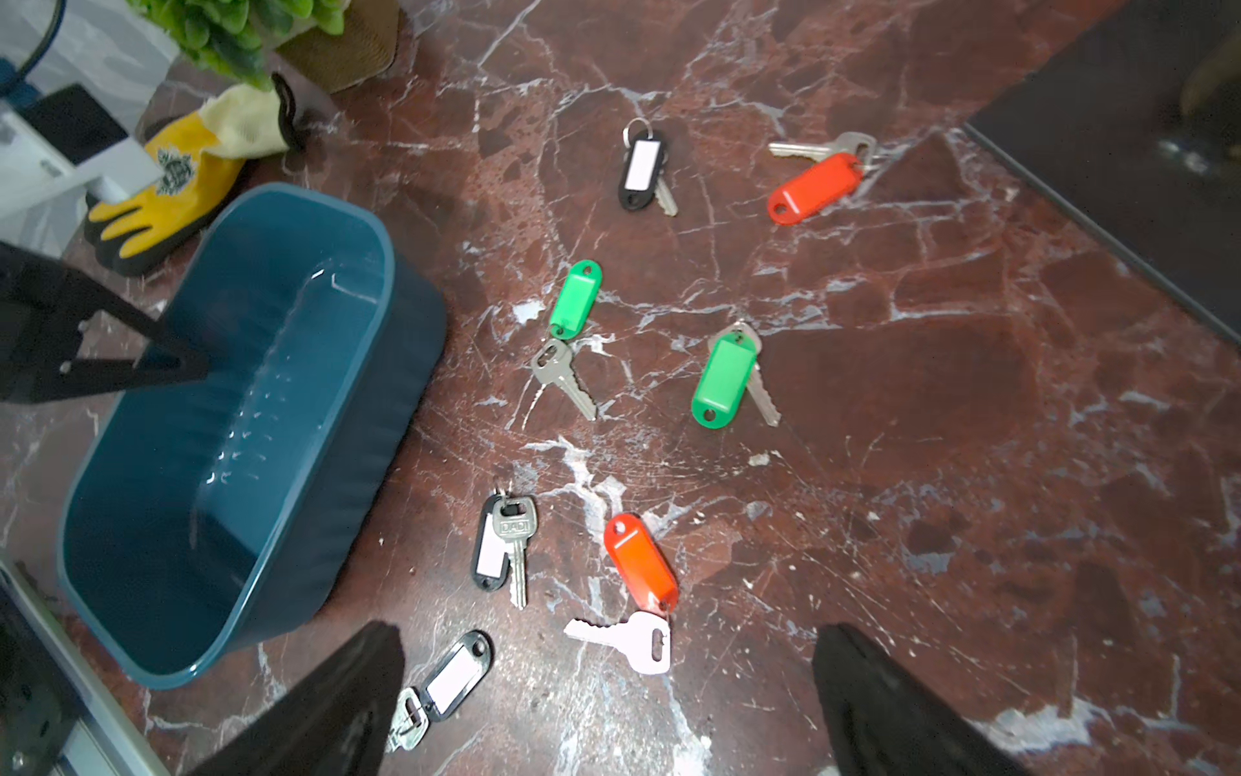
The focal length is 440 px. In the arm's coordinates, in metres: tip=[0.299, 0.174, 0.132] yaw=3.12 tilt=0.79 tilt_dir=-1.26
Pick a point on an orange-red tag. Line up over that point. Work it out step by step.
Orange-red tag: at (644, 570)
Going straight down, the gripper lands at: (687, 575)
Offset right in the image ≈ -0.020 m
Offset up in the image ≈ 0.002 m
Image right, in the arm's axes = (cos(yaw), sin(yaw)) = (cos(3.12), sin(3.12)) = (-1.000, 0.022)
Image up, in the arm's axes = (-sin(yaw), cos(yaw)) = (-0.022, -1.000)
Move = offset right * image right + offset up * image up = -0.020 * (-1.000, 0.022) + 0.002 * (-0.022, -1.000) = (0.020, -0.002) m
New position = tip + move = (0.299, 0.174) + (0.020, -0.002) = (0.319, 0.172) m
Distance to move = sqrt(0.020^2 + (-0.002)^2) = 0.02010 m
Lined up before the move (within 0.02 m)? 0.02010 >= 0.02, so no
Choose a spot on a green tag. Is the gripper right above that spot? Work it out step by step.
Green tag: at (575, 302)
Going straight down, the gripper lands at: (687, 575)
Offset right in the image ≈ -0.059 m
Offset up in the image ≈ 0.140 m
Image right, in the arm's axes = (cos(yaw), sin(yaw)) = (cos(3.12), sin(3.12)) = (-1.000, 0.022)
Image up, in the arm's axes = (-sin(yaw), cos(yaw)) = (-0.022, -1.000)
Move = offset right * image right + offset up * image up = -0.059 * (-1.000, 0.022) + 0.140 * (-0.022, -1.000) = (0.056, -0.141) m
New position = tip + move = (0.299, 0.174) + (0.056, -0.141) = (0.355, 0.033) m
Distance to move = sqrt(0.056^2 + (-0.141)^2) = 0.152 m
Lined up (within 0.02 m)? 0.152 >= 0.02, so no
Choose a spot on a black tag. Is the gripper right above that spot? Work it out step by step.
Black tag: at (648, 152)
Going straight down, the gripper lands at: (687, 575)
Offset right in the image ≈ -0.013 m
Offset up in the image ≈ 0.225 m
Image right, in the arm's axes = (cos(yaw), sin(yaw)) = (cos(3.12), sin(3.12)) = (-1.000, 0.022)
Image up, in the arm's axes = (-sin(yaw), cos(yaw)) = (-0.022, -1.000)
Move = offset right * image right + offset up * image up = -0.013 * (-1.000, 0.022) + 0.225 * (-0.022, -1.000) = (0.008, -0.225) m
New position = tip + move = (0.299, 0.174) + (0.008, -0.225) = (0.307, -0.051) m
Distance to move = sqrt(0.008^2 + (-0.225)^2) = 0.225 m
Lined up (within 0.02 m)? 0.225 >= 0.02, so no
